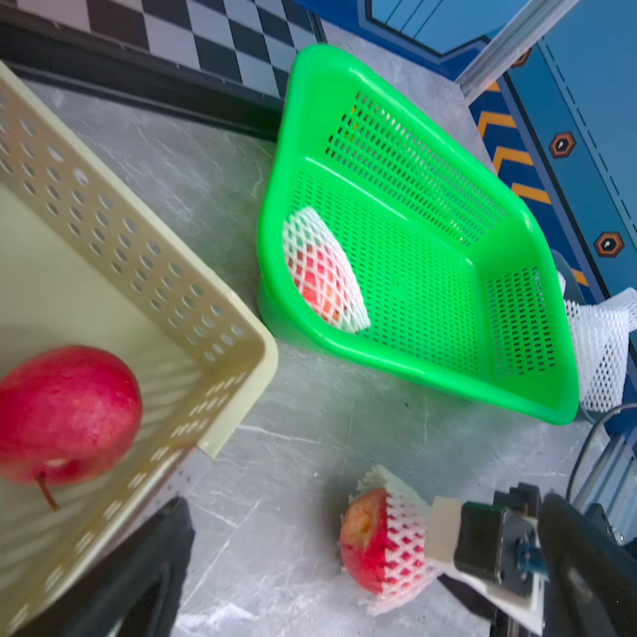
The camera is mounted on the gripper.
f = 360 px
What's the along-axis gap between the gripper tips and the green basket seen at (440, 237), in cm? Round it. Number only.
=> 41
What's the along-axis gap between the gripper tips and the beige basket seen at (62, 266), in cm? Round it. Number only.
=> 14
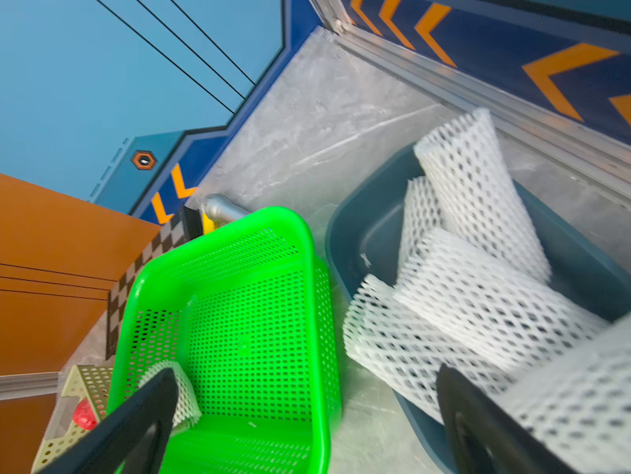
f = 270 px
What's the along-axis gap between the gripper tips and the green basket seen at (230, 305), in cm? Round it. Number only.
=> 28
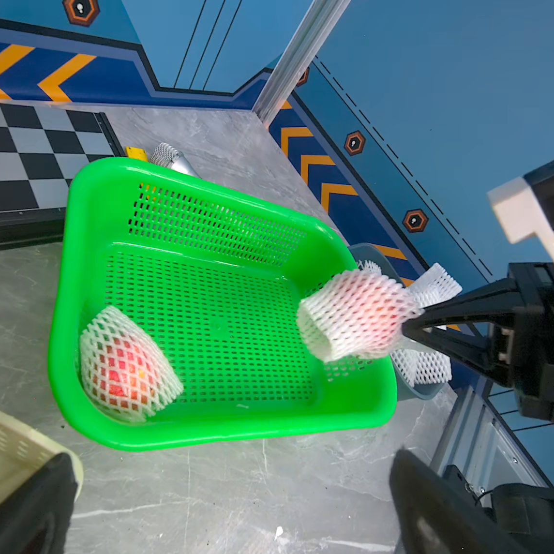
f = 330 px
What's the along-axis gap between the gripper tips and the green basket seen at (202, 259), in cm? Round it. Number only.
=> 36
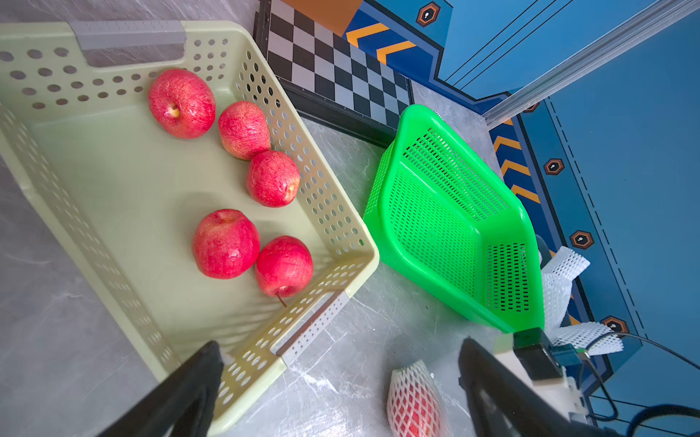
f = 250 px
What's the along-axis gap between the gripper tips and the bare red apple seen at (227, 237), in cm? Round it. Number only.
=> 13
